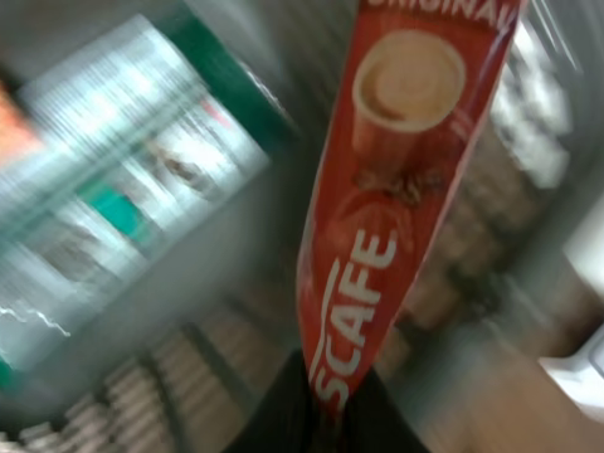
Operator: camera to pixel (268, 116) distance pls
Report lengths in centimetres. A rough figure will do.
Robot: 38 centimeters
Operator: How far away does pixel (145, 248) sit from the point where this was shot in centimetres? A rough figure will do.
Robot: 33 centimeters
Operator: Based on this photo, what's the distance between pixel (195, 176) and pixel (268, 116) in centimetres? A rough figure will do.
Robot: 9 centimeters
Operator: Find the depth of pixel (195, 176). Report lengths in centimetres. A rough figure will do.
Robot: 34 centimeters
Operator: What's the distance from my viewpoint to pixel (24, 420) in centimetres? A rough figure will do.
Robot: 30 centimeters
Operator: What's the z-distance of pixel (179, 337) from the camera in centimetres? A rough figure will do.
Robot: 34 centimeters
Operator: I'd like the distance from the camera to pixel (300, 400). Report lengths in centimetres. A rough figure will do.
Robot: 7 centimeters
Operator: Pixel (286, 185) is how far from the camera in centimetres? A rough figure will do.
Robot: 38 centimeters
